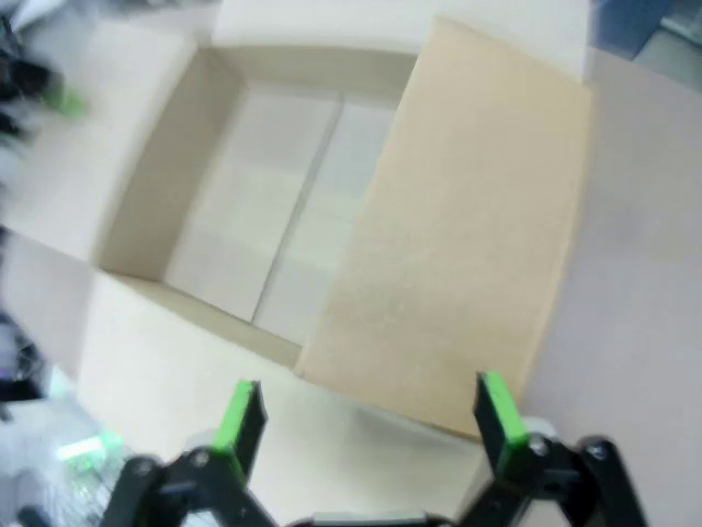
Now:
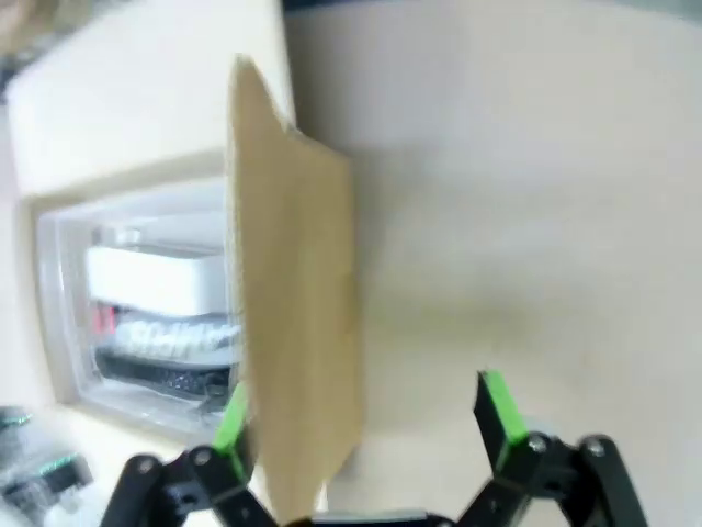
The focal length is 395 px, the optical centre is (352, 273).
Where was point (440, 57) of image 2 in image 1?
[642, 103]
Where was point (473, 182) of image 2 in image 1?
[651, 205]
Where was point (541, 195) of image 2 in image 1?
[693, 235]
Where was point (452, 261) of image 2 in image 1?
[623, 263]
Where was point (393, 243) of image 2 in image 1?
[581, 229]
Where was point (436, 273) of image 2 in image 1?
[609, 268]
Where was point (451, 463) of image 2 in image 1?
hidden
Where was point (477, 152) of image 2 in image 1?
[658, 183]
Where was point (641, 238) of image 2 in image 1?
out of view
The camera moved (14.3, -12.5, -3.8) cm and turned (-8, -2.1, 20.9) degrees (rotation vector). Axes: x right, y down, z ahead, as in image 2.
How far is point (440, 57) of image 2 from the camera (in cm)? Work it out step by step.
Same point in image 1: (642, 103)
Lens distortion: too large to triangulate
Depth by eye ≈ 29.2 cm
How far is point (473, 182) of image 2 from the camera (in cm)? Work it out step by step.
Same point in image 1: (651, 205)
Lens distortion: too large to triangulate
Depth by eye ≈ 29.8 cm
